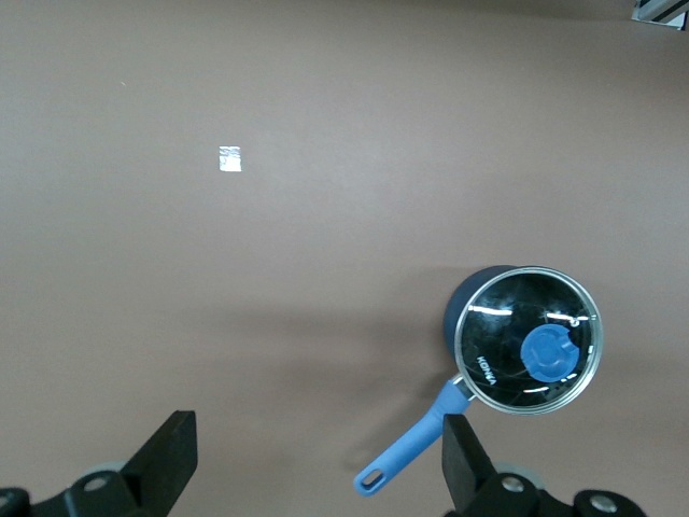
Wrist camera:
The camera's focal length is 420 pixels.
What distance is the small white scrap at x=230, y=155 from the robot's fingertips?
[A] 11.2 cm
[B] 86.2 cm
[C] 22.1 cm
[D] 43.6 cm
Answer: D
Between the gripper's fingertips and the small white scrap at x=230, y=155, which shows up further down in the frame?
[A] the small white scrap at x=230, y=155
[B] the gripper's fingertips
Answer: B
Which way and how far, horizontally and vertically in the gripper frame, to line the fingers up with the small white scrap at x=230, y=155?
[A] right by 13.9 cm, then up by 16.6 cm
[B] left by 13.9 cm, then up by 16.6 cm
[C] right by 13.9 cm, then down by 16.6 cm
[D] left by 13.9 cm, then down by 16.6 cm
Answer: B
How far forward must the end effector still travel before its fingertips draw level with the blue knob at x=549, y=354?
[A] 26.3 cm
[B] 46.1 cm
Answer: A
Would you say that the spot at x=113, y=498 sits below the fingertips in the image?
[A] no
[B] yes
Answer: B
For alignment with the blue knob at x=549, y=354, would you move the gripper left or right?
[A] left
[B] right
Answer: B
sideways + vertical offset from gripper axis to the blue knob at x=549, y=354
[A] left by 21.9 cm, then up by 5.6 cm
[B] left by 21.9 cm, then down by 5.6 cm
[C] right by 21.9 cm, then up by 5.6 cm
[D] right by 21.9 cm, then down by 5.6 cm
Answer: D
